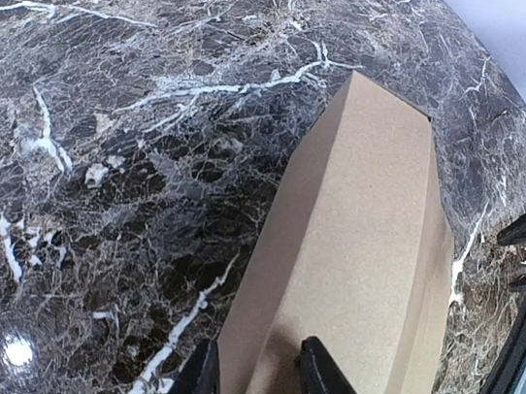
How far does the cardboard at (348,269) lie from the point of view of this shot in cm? 11.1cm
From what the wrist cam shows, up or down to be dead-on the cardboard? Up
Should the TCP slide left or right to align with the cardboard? Right
